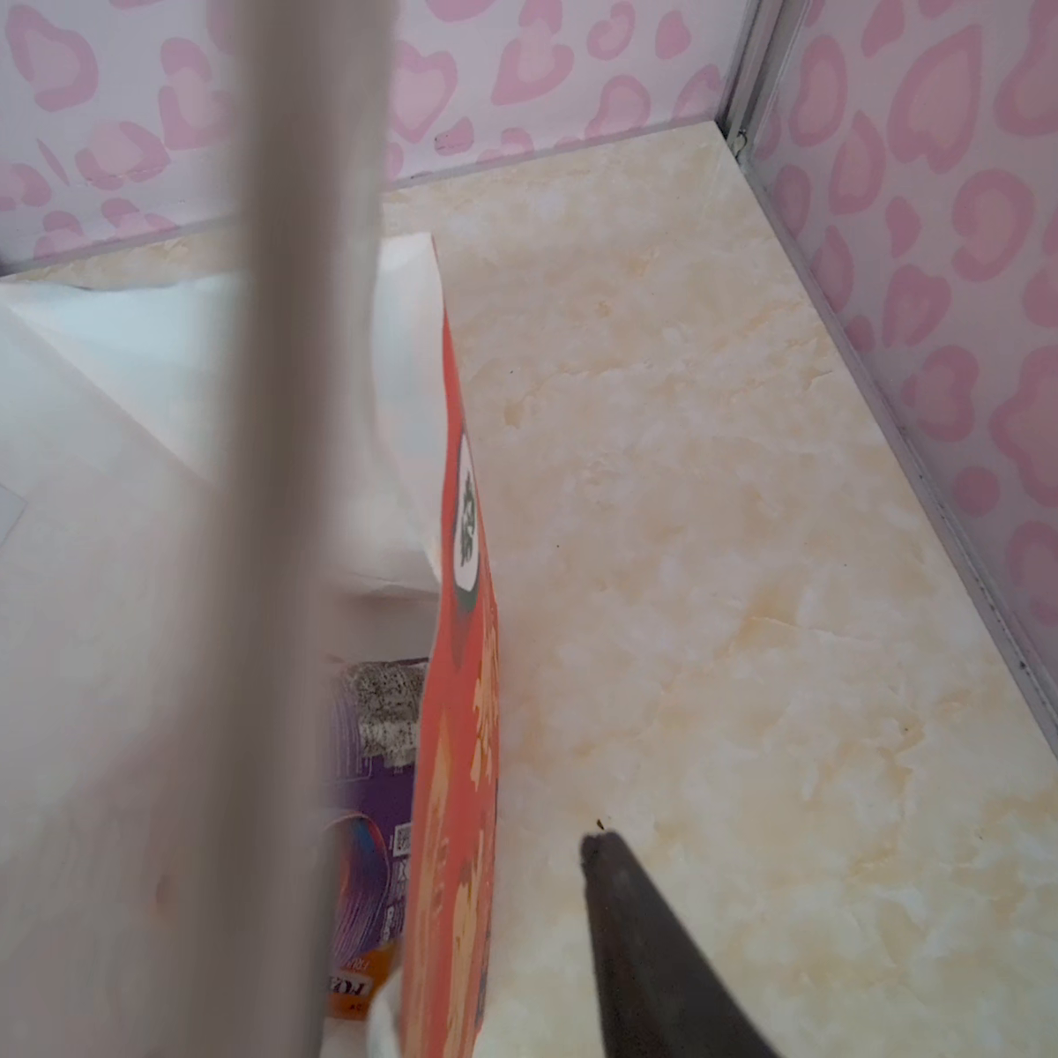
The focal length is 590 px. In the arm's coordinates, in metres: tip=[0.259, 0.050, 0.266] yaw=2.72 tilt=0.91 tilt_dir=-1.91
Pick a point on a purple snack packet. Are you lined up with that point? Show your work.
Purple snack packet: pixel (375, 825)
Spot straight below the gripper: (448, 868)
Error right in the picture ≈ -0.049 m
Error up in the picture ≈ 0.007 m
Picture right, in the arm's axes = (cos(yaw), sin(yaw)) = (cos(2.72), sin(2.72)) = (-0.912, 0.409)
Picture up, in the arm's axes = (-sin(yaw), cos(yaw)) = (-0.409, -0.912)
Move = error right * picture right + error up * picture up = -0.049 * (-0.912, 0.409) + 0.007 * (-0.409, -0.912) = (0.042, -0.026) m
Target = tip + move = (0.259, 0.050) + (0.042, -0.026) = (0.301, 0.024) m
Distance to move = sqrt(0.042^2 + (-0.026)^2) = 0.049 m
Lined up (within 0.02 m)? 0.049 >= 0.02, so no
